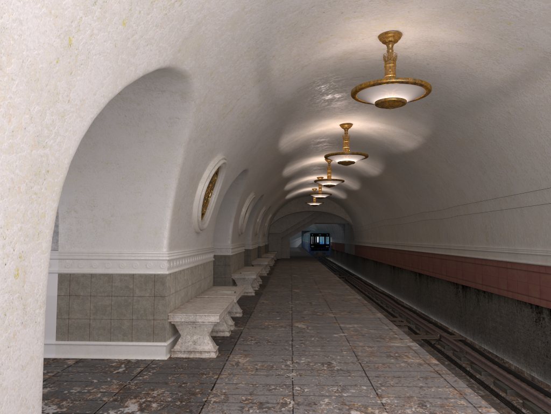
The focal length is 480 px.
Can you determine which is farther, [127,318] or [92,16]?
[127,318]

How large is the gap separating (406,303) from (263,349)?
12596mm

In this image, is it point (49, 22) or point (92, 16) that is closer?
point (49, 22)

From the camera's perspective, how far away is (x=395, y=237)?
740 inches

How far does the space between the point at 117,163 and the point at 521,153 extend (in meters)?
6.13

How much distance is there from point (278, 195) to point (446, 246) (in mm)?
9772

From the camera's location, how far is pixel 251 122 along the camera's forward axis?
24.5ft

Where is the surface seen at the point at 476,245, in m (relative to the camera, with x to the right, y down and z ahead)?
(4.47, 0.84, 10.61)

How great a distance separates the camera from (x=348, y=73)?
7.46 meters

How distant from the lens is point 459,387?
4517 millimetres

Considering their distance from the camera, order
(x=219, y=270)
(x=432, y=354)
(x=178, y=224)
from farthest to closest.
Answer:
(x=219, y=270), (x=432, y=354), (x=178, y=224)

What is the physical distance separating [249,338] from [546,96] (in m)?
5.06

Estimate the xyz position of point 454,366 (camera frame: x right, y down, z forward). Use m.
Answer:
(3.55, 3.17, 9.47)

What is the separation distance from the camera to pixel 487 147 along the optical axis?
846 cm

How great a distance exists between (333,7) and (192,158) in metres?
2.35

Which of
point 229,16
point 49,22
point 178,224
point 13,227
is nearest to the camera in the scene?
point 49,22

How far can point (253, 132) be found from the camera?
26.7ft

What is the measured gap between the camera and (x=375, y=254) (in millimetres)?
23194

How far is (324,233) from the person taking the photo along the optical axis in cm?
4699

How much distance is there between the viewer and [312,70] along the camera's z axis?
272 inches

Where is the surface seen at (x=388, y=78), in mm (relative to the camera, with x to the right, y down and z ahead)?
(1331, -1515, 5634)

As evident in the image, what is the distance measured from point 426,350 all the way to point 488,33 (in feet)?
24.6

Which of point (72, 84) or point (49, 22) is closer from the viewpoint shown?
point (49, 22)
